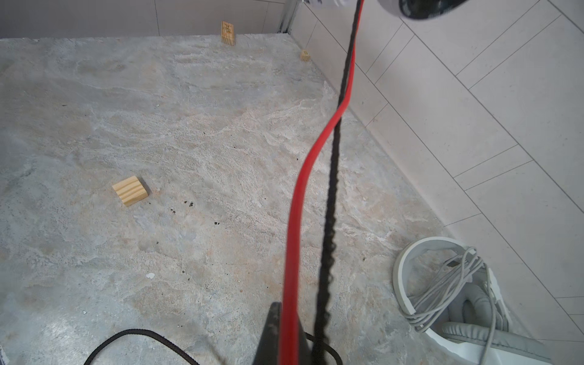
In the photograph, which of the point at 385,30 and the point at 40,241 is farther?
the point at 385,30

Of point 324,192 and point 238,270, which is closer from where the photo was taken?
point 238,270

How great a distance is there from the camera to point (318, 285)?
0.337 m

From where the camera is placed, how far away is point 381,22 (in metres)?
0.490

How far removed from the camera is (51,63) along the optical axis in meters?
0.329

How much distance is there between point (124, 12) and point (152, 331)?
562 mm

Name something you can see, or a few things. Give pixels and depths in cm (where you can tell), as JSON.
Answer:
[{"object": "ridged wooden block", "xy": [130, 190], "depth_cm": 28.1}, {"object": "pale-grey headphones", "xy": [458, 300]}]

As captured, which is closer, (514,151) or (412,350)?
(412,350)

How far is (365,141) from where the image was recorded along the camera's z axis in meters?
0.552

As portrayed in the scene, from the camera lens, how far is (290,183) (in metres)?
0.402

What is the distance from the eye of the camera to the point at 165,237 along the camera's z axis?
0.286 m

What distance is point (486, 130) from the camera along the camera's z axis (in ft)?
1.405

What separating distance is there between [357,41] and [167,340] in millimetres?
704

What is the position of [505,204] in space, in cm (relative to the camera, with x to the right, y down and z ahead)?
(49.1, 1.6, 45.0)

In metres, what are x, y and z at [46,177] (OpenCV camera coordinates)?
(-0.303, -0.024, 0.264)

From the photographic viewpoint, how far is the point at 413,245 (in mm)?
379

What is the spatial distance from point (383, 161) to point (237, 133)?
0.384 meters
